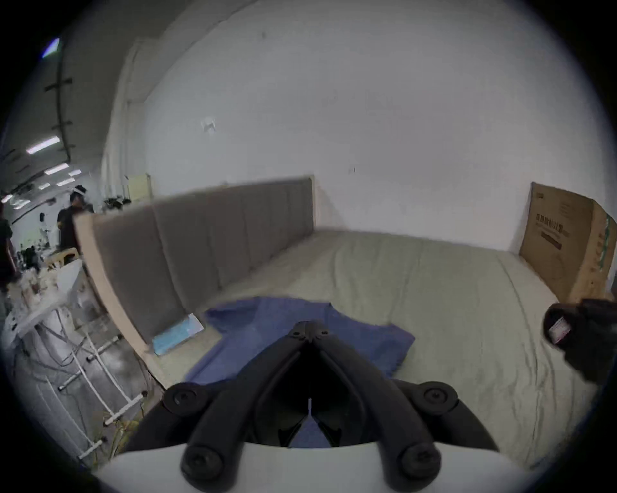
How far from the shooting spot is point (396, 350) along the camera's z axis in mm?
337

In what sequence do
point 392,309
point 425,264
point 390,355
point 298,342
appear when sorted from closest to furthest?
point 298,342, point 390,355, point 392,309, point 425,264

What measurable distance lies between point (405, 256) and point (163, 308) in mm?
930

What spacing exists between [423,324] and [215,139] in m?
2.00

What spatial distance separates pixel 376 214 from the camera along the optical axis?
1073 millimetres

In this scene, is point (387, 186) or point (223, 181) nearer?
point (387, 186)

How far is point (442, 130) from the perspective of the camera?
2.301 feet

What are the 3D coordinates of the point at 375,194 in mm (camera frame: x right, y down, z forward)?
(403, -323, 1029)

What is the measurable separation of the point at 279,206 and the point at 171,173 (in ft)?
7.42

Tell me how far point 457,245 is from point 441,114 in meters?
0.76

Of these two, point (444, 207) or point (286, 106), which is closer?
point (444, 207)

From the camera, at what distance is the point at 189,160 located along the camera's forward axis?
5.538 feet

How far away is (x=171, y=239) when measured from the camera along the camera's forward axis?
1.310ft

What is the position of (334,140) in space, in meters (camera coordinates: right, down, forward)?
(0.161, -0.666, 1.010)

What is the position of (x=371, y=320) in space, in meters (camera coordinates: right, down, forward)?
(0.164, 0.191, 0.437)

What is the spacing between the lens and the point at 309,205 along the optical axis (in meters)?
1.12

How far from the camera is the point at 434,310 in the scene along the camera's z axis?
42.9 cm

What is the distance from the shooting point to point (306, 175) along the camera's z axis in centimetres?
118.0

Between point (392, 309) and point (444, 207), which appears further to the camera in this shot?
point (444, 207)

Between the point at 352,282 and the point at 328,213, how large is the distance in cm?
69.7

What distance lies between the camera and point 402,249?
2.722ft

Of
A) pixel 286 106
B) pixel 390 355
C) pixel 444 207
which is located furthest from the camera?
pixel 286 106

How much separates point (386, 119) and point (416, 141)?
21.6cm
